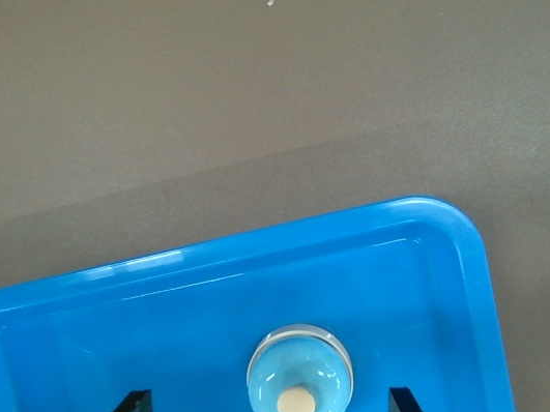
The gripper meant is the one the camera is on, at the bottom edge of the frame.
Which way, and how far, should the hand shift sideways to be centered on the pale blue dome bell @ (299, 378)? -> 0.5 in to the right
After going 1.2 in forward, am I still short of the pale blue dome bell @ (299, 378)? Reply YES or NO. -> YES
